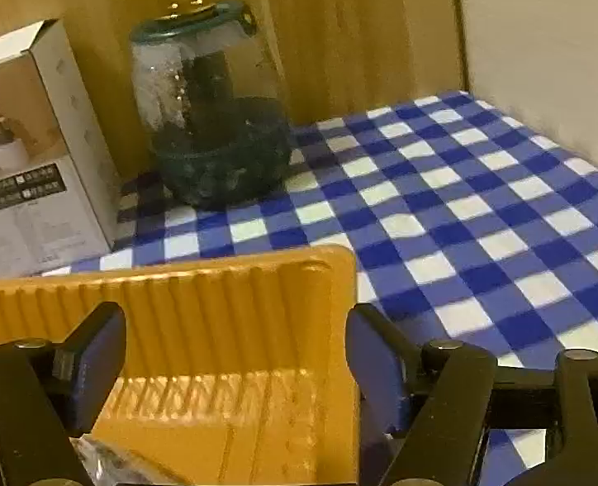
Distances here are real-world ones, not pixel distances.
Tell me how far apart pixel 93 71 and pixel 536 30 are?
41.7 cm

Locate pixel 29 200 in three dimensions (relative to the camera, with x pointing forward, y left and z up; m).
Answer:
(0.463, 0.215, 0.031)

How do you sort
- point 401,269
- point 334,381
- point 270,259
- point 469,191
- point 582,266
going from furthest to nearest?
point 469,191
point 401,269
point 582,266
point 270,259
point 334,381

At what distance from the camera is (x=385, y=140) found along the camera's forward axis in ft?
1.92

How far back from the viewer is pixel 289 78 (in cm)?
61.3

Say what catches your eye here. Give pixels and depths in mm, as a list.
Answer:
- crinkled wrapper [118,464]: 260 mm

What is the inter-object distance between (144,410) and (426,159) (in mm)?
328

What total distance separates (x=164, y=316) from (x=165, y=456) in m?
0.08

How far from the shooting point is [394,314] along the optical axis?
1.240 feet

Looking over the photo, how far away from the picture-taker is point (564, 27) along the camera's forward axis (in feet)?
1.49

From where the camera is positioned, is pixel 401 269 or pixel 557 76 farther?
pixel 557 76

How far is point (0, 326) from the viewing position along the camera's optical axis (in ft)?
1.20

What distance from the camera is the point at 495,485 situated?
0.25 metres

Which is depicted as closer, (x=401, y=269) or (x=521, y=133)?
(x=401, y=269)

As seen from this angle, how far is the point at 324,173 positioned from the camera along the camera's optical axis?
1.809 feet

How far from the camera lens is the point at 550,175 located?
470mm

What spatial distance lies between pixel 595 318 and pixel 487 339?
66mm

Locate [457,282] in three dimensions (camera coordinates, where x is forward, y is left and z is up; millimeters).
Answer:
(391, -102, -27)
